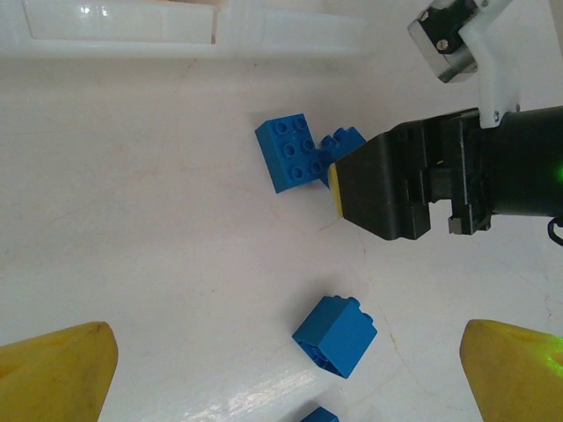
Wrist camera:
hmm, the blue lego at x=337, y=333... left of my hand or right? right
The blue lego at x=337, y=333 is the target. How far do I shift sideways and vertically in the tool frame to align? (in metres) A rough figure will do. right 0.03 and down 0.09
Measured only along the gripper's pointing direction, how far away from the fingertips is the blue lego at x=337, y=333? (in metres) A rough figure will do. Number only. 0.09
